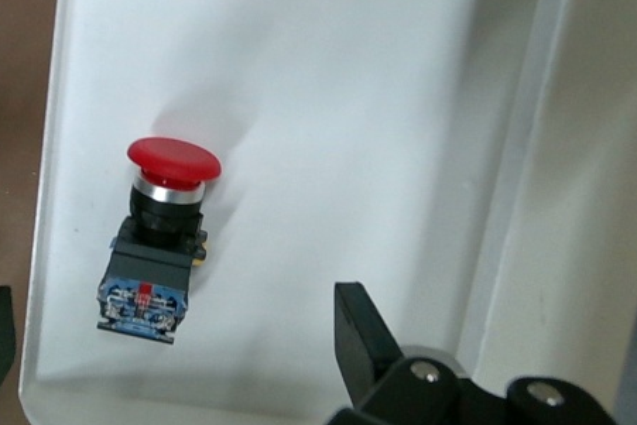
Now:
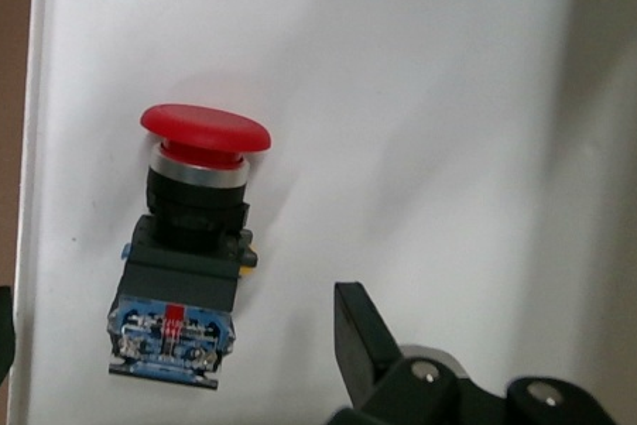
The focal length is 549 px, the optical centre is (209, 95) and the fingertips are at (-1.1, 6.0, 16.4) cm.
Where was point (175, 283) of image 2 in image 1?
[146, 268]
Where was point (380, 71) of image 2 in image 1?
[311, 118]
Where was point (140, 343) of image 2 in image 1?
[120, 309]
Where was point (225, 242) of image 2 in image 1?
[185, 240]
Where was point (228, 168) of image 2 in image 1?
[188, 190]
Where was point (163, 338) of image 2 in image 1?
[136, 306]
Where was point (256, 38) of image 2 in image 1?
[218, 89]
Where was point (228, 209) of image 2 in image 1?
[186, 218]
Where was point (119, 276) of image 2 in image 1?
[107, 260]
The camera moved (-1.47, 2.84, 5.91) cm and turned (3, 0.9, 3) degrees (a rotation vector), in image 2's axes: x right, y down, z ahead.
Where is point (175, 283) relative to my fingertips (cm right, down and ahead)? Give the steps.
Match in image 1: (146, 268)
Lens distortion: small
Corrected for the turn = (146, 268) rotated by (-3, -0.9, -3) degrees = (146, 304)
Shift in x = 146 − 175 = -29 px
Pixels from centre = 146 − 209 = -63 px
Depth = (focal length × move right − pixels from centre × move ahead) / shift = (549 × (-1.47) − (-63) × 5.91) / (-29) = (-807.03 − (-372.33)) / (-29) = -434.7 / (-29) = 15.0 cm
Right of the camera = (x − centre x) × depth / focal length = (175 − 209) × 15.0 / 549 = -0.9 cm
Down from the camera = (y − centre y) × depth / focal length = (283 − 95) × 15.0 / 549 = 5.1 cm
Offset = (right, down, depth) − fingertips = (-0.9, 5.1, 15.0) − (-1.1, 6.0, 16.4) = (0.2, -0.9, -1.4) cm
Is that point where the fingertips would close? yes
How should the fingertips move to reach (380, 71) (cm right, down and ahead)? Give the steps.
Match in image 1: (311, 118)
Lens distortion: small
Corrected for the turn = (311, 118) rotated by (-3, -0.9, -3) degrees = (304, 142)
Shift in x = 304 − 380 = -76 px
Pixels from centre = 304 − 209 = 95 px
Depth = (focal length × move right − pixels from centre × move ahead) / shift = (549 × (-1.47) − 95 × 5.91) / (-76) = (-807.03 − 561.45) / (-76) = -1368.48 / (-76) = 18.0 cm
Right of the camera = (x − centre x) × depth / focal length = (380 − 209) × 18.0 / 549 = 5.6 cm
Down from the camera = (y − centre y) × depth / focal length = (71 − 95) × 18.0 / 549 = -0.8 cm
Offset = (right, down, depth) − fingertips = (5.6, -0.8, 18.0) − (-1.1, 6.0, 16.4) = (6.7, -6.8, 1.6) cm
Is that point where the fingertips would close? no
